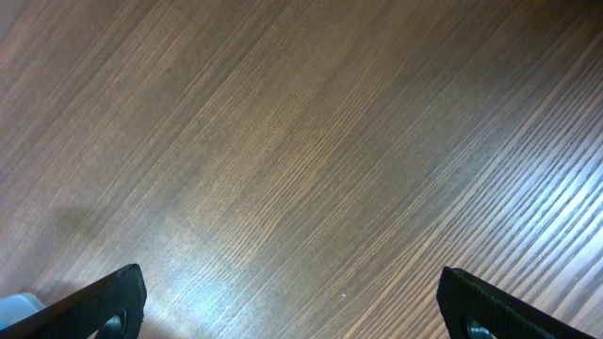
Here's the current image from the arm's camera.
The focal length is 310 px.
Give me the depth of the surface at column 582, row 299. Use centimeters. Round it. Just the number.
28
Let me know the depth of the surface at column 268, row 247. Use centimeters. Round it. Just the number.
31
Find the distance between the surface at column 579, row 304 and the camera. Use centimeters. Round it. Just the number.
28
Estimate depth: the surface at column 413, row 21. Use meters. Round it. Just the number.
0.30
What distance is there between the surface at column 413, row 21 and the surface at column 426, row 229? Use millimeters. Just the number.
204
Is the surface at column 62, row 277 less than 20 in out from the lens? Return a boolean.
true
